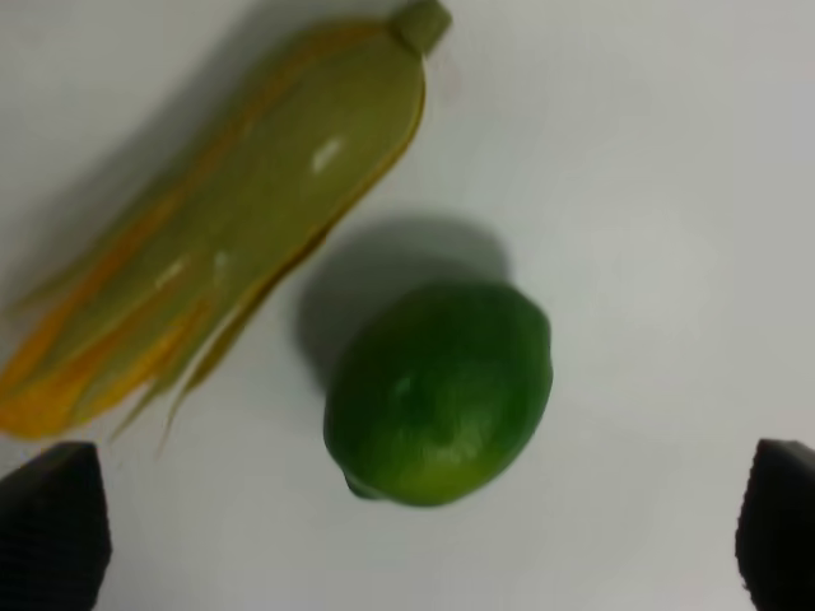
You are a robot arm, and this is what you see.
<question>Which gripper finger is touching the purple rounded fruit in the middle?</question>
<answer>The rounded fruit is green, not purple, and neither finger is touching it.</answer>
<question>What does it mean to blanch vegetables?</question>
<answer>Boil briefly, then chill in ice water</answer>
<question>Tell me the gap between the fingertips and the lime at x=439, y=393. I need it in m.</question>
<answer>Approx. 0.104 metres</answer>
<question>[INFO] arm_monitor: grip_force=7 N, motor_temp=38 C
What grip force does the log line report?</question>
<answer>The log line reports a grip force of 7 N.</answer>
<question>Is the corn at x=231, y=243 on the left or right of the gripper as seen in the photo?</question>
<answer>Left</answer>
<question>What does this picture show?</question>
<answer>It shows a corn cob in its husk and a green, lime-like fruit on a pale surface, with dark gripper fingertips at the lower edges.</answer>
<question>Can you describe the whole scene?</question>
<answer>A corn cob with a green husk and orange-yellow showing at its open end lies diagonally at the upper left, and a glossy green fruit sits near the middle. Both rest on a plain whitish surface and cast soft shadows. Two black gripper tips poke in at the lower left and lower right.</answer>
